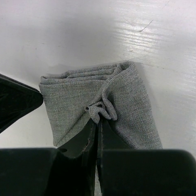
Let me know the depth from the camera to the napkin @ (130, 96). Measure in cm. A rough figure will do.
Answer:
13 centimetres.
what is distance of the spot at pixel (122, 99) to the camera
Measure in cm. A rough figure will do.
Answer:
13 centimetres.
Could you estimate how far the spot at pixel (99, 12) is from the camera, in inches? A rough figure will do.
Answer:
5 inches.
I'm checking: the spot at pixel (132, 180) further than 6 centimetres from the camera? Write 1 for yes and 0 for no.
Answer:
0
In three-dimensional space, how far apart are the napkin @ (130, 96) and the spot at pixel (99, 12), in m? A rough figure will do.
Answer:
0.07 metres.
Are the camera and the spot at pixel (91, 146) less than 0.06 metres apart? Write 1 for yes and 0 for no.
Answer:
0
